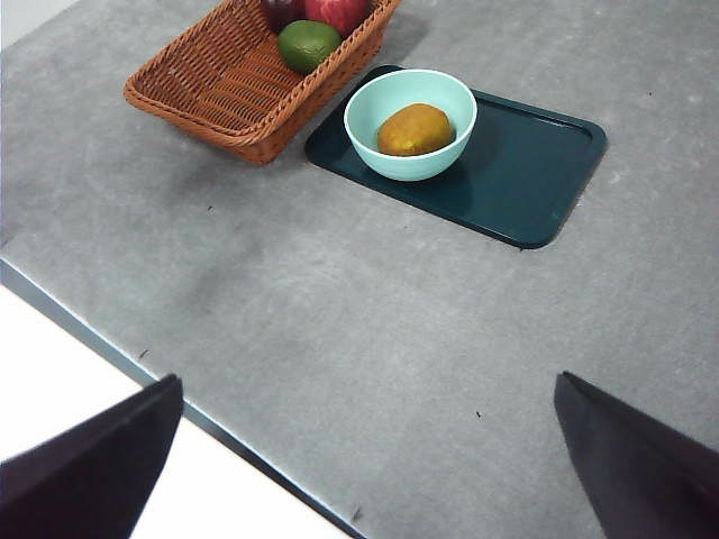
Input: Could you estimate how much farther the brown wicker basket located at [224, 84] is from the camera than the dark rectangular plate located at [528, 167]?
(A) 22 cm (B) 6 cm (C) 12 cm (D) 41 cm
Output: (C) 12 cm
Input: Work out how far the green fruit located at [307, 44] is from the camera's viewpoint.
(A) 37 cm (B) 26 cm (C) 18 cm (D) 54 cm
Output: (D) 54 cm
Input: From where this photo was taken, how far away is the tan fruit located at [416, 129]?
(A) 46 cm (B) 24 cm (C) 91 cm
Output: (A) 46 cm
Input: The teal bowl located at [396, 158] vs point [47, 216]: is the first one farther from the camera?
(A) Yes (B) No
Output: (B) No
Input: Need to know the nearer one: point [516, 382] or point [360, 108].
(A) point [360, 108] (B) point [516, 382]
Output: (B) point [516, 382]
